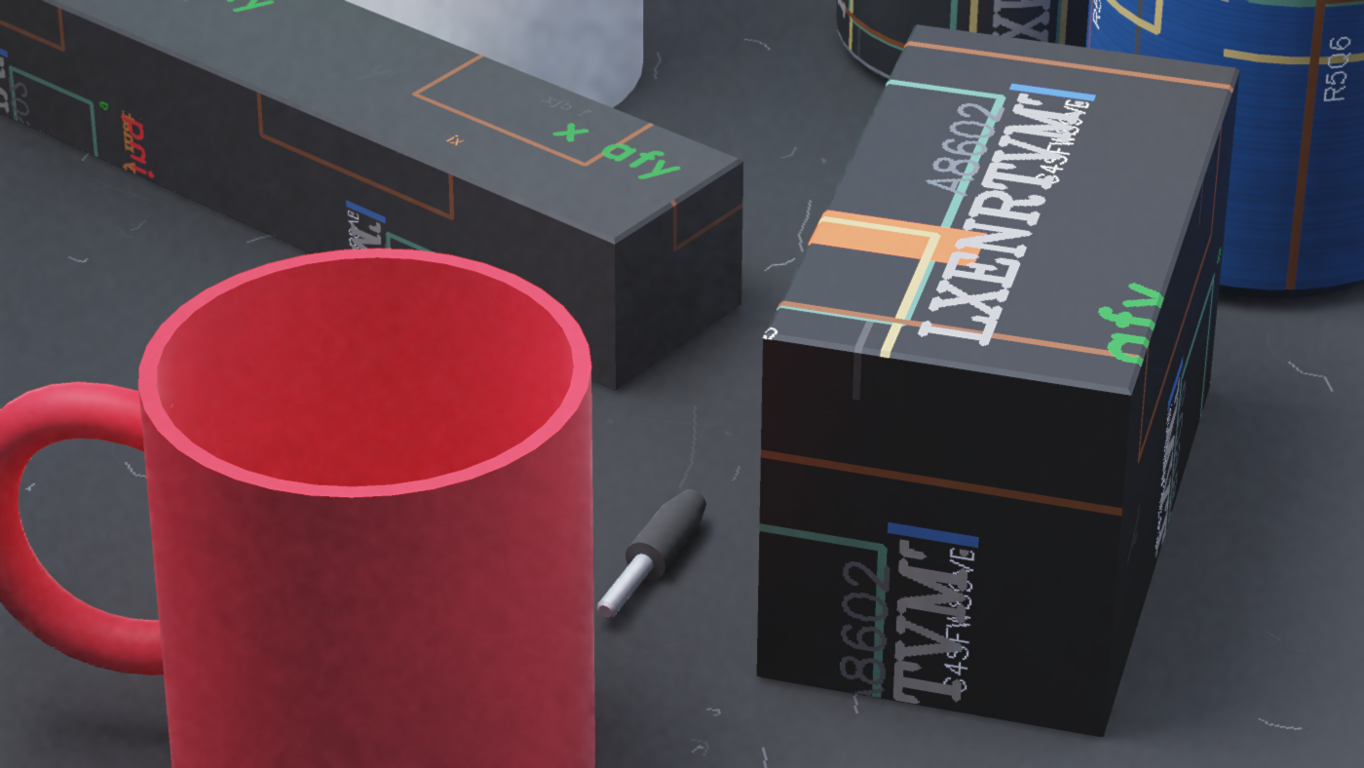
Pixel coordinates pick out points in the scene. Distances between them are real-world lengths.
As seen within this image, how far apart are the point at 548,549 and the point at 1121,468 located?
105 millimetres

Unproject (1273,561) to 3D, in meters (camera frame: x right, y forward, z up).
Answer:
(0.117, 0.768, -0.035)

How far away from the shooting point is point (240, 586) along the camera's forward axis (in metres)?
0.652

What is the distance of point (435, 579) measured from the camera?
2.123 feet

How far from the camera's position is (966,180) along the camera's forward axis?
0.738 meters

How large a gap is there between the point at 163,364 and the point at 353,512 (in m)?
0.056

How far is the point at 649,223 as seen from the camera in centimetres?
80.4

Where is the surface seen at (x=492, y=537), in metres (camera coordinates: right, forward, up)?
(-0.032, 0.649, -0.026)

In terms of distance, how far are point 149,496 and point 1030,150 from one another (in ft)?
0.615

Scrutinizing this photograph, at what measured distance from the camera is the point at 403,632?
651 millimetres

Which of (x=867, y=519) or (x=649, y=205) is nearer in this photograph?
(x=867, y=519)

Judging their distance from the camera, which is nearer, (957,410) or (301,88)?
(957,410)

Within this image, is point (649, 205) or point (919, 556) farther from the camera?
point (649, 205)

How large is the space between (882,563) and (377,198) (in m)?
0.177

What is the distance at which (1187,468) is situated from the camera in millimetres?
795

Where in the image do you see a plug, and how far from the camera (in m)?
(656, 548), 0.757 m

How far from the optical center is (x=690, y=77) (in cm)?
93.0

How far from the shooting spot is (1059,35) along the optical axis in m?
0.906
